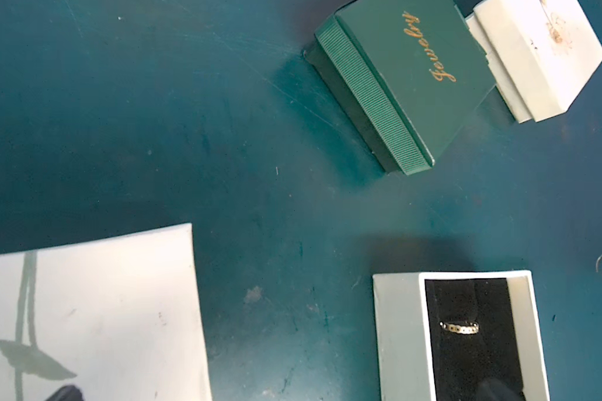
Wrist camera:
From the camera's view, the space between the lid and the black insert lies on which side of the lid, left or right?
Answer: right
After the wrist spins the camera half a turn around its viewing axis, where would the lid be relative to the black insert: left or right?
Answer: right
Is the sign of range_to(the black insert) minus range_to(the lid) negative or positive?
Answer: positive
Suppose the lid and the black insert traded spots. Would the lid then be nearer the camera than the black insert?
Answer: no
